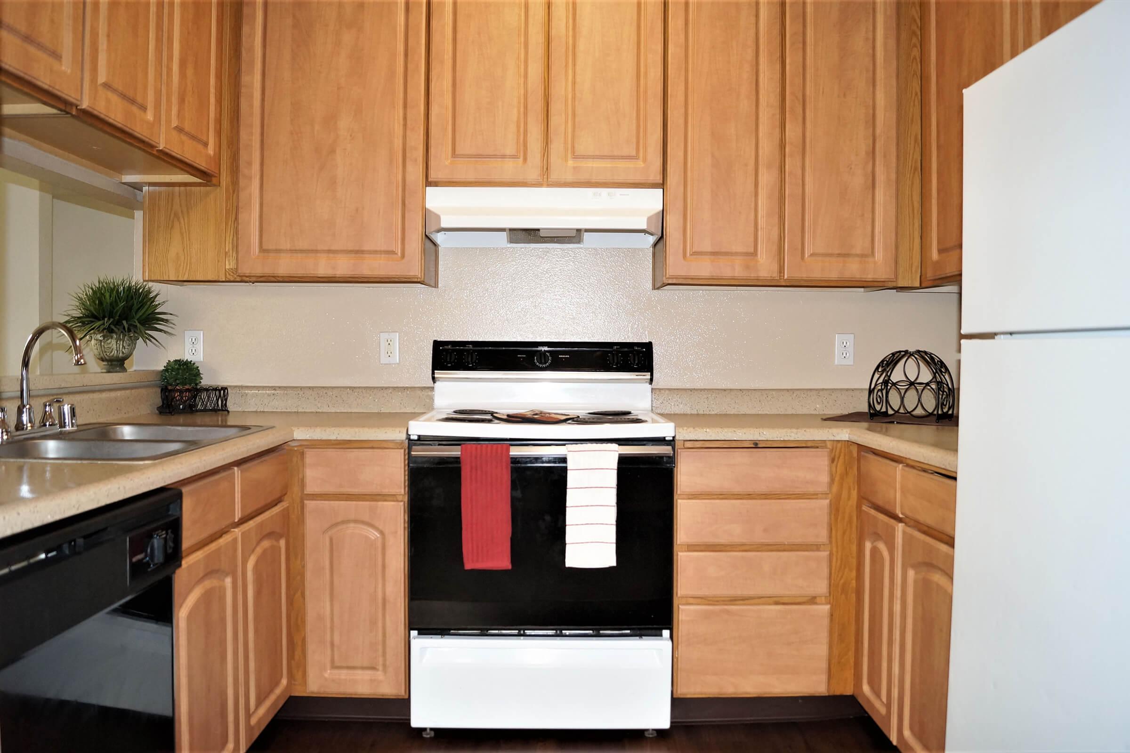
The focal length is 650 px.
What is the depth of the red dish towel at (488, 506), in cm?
181.2
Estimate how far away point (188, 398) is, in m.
2.25
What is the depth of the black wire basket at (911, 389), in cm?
227.1
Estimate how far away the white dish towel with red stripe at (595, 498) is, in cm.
181.5
